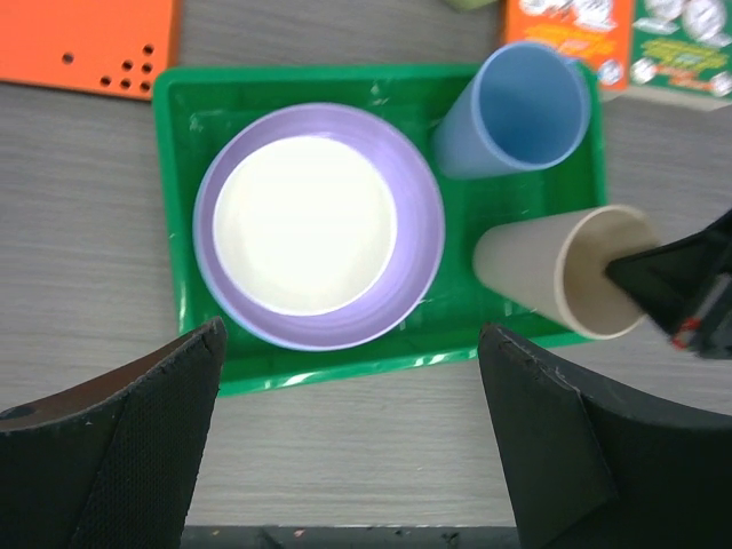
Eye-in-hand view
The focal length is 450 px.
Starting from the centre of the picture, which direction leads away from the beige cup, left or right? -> Left.
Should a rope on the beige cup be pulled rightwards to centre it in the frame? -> No.
